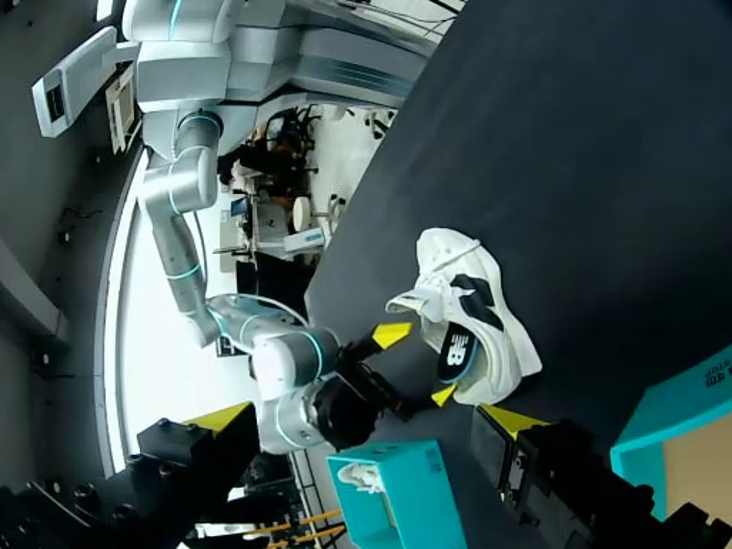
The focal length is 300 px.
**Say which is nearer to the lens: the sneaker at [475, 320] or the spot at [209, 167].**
The sneaker at [475, 320] is in front.

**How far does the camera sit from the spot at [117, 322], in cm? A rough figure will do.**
I'd say 268cm.

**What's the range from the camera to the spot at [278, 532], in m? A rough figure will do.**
Looks like 1.86m.

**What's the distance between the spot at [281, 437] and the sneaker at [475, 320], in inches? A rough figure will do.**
Straight line: 14in.

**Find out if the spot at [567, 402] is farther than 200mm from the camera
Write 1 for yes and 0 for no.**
1

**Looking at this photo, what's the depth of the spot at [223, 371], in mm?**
2978mm or so.

